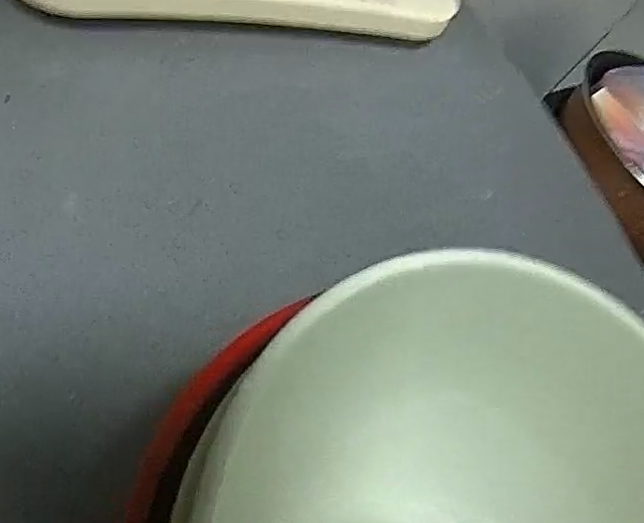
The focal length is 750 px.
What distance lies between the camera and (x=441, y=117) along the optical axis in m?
0.354

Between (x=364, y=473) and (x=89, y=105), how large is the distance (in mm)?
176

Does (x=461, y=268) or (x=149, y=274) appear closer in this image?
(x=461, y=268)

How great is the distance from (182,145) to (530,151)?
0.185 meters

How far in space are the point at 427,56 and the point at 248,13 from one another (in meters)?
0.105

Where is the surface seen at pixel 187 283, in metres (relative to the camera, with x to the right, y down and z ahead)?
(-0.045, 0.007, 0.250)

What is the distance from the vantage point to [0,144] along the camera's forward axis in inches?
9.75

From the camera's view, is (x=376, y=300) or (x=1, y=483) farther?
(x=1, y=483)

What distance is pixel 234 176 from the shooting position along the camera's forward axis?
28.2 centimetres

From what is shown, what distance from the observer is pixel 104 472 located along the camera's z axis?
8.08 inches

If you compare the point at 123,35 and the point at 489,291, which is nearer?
the point at 489,291

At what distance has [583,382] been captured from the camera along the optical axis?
0.178 metres

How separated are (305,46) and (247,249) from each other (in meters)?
0.122

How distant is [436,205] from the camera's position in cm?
32.1

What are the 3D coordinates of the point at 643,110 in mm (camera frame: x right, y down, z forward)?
(324, -166, 705)

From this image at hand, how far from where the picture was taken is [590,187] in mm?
383

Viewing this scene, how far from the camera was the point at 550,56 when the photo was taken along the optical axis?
0.935 metres

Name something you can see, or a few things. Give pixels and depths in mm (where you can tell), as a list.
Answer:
- red plate (161, 467)
- pale green bowl (463, 467): 188 mm
